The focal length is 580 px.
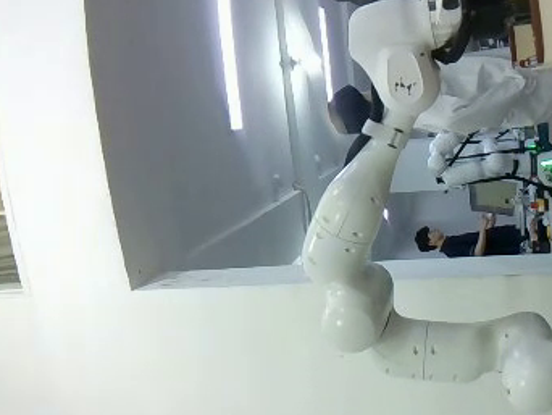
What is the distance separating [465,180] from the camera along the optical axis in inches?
121.06

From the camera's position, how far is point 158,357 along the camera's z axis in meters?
2.370

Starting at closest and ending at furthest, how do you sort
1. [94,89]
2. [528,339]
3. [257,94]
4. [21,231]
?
[528,339] < [94,89] < [21,231] < [257,94]

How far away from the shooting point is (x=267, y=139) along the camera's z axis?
397.5 cm

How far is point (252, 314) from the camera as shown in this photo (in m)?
2.181

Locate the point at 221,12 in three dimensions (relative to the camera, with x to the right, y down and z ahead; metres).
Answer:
(-0.353, -1.191, 3.419)

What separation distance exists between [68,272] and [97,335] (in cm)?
30.4

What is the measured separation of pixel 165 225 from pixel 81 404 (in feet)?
3.132

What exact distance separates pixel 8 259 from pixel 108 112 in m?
0.948

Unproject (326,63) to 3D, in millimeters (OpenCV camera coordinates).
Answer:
(416, -1263, 4982)

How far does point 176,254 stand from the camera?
8.978ft

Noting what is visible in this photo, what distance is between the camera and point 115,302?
2.385 m

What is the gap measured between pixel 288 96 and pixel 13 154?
96.00 inches

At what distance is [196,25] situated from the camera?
3.091 metres

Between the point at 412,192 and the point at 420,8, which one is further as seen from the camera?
the point at 412,192

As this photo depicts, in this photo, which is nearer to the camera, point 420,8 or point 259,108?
point 420,8

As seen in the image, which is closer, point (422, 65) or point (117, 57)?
point (422, 65)

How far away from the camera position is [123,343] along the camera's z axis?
2.417 meters

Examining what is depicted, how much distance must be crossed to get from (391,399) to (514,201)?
1.823 m

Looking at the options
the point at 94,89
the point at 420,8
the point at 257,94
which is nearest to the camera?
the point at 420,8

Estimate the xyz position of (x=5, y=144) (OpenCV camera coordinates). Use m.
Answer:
(-1.212, -0.308, 2.412)

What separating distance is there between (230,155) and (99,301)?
132.0 centimetres

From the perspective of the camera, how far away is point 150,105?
2631mm
